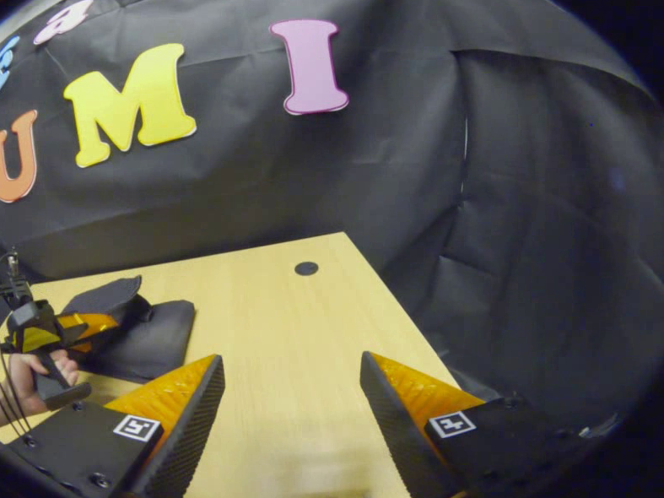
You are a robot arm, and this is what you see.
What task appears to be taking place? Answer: Handling dark fabric with hand-held grippers.
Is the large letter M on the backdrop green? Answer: No, the letter M is yellow.
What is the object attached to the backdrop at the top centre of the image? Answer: It is a pink cut-out of the letter I.
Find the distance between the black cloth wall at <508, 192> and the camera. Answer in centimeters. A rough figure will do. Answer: Roughly 68 centimeters from the viewpoint.
